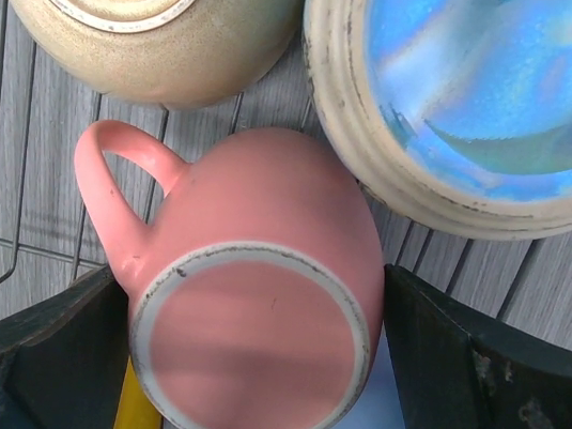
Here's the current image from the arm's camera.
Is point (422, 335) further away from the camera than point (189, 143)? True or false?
False.

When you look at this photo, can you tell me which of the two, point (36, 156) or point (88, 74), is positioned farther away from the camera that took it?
Point (36, 156).

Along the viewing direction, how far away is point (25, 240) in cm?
24.4 centimeters.

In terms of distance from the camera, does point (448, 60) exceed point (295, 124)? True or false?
False.

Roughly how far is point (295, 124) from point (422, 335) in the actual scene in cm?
14.0 centimeters.

